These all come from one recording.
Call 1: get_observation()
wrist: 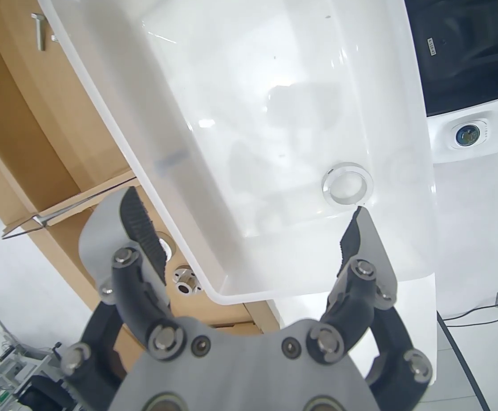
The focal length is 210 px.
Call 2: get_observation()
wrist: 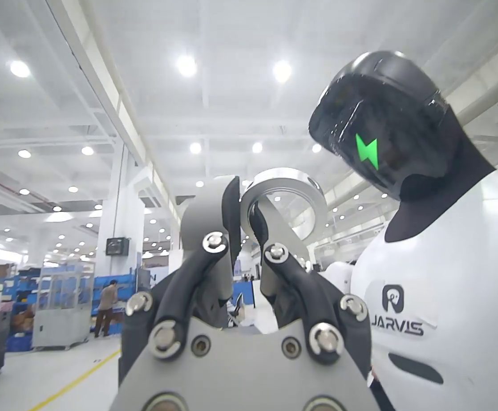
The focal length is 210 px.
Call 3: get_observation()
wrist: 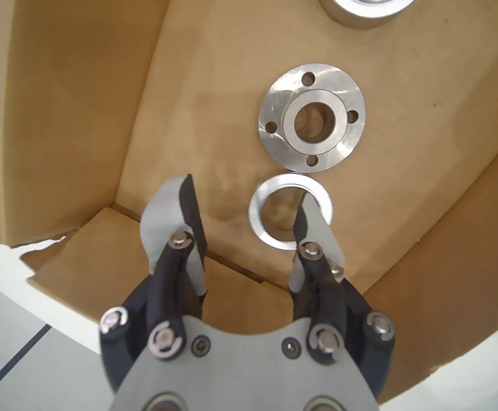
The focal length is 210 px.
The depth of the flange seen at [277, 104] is 11 cm.
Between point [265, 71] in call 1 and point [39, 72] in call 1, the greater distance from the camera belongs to point [39, 72] in call 1.
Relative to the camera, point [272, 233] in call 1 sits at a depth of 28 cm.
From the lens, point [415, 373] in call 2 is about 23 cm away.
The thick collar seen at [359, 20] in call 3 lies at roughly 9 cm from the camera.
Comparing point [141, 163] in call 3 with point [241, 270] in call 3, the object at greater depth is point [241, 270] in call 3.
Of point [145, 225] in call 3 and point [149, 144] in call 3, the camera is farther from point [149, 144] in call 3.
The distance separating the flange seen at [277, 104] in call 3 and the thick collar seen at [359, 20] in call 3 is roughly 5 cm.
